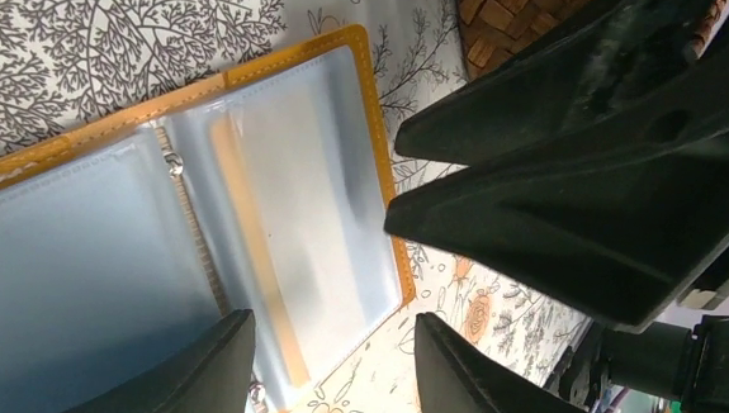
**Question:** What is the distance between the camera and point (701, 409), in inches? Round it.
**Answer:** 16 inches.

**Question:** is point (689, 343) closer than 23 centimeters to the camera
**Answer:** No.

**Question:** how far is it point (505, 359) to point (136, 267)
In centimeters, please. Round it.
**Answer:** 25 centimeters.

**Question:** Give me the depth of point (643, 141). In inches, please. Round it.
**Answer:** 5 inches.

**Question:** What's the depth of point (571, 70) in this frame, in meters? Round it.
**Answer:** 0.17 meters.

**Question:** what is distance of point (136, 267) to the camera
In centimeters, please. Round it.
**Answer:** 12 centimeters.

